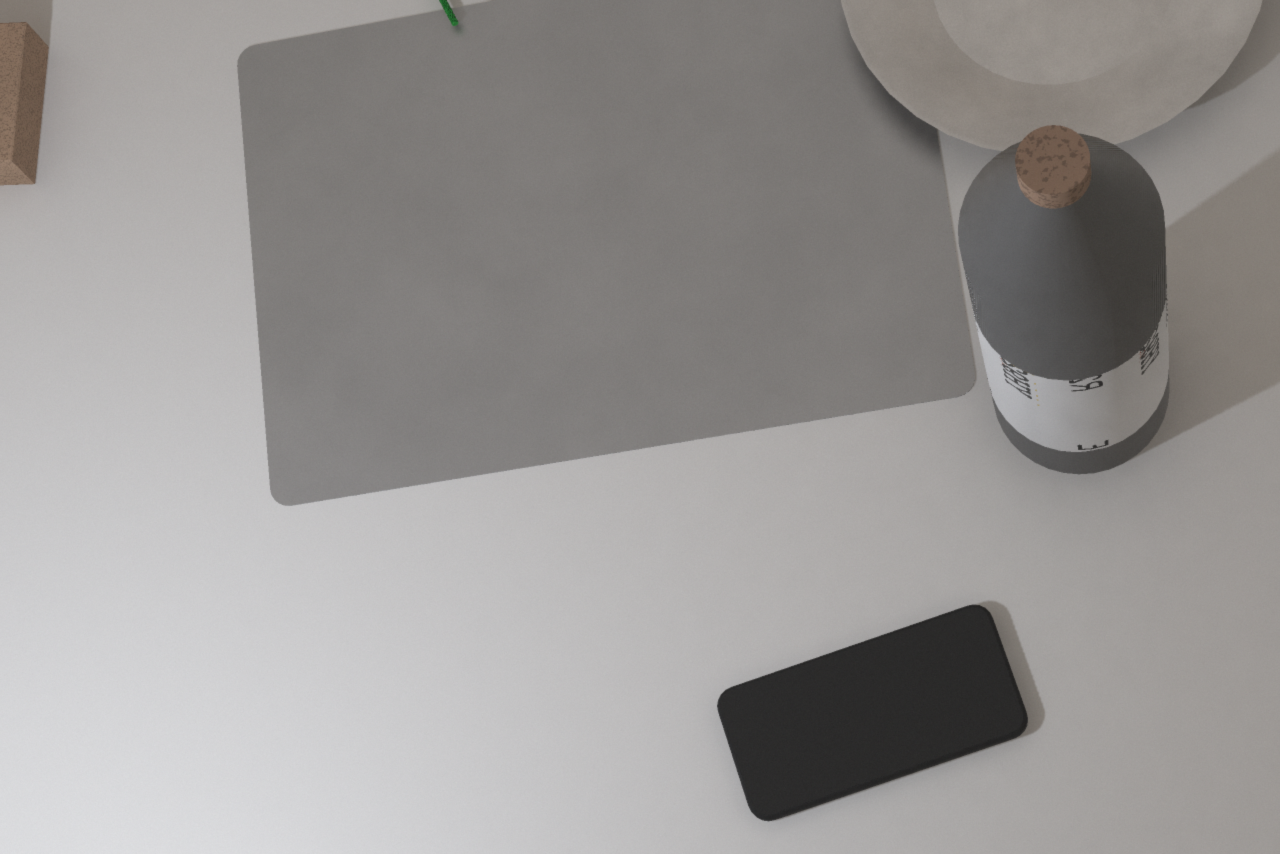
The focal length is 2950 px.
In this image, the depth of point (706, 830) is roughly 1.45 m.
The actual distance between the phone at (872, 712) and the bottle at (1069, 298) is close to 0.29 m.
From the lens, point (911, 722) is about 1.44 m away.
Of the bottle at (1069, 298) and the phone at (872, 712), the one in front from the camera's view is the bottle.
The vector from point (834, 339) to point (911, 722) has a length of 0.20 m.
Point (834, 339) is at a depth of 1.51 m.
From the lens, point (135, 838) is about 1.50 m away.
The estimated depth of point (1166, 81) from the camera is 1.50 m.
